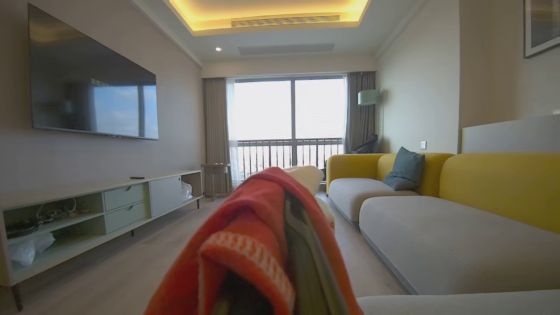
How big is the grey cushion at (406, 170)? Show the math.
Physical size ≈ 33.3 cm
Endpoints: (397, 190), (416, 153)
Size in pixels = sqrt((416 - 397)^2 + (190 - 153)^2) = 42 px
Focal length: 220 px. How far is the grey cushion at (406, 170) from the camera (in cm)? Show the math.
Depth = focal length * physical size / size in pixels = 220 * 33.3 / 42 = 174.4 cm
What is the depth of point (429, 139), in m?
2.14
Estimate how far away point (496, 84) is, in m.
1.67
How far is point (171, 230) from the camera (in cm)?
194.0
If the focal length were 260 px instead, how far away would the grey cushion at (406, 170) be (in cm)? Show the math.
Depth = focal length * physical size / size in pixels = 260 * 33.3 / 42 = 206.1 cm
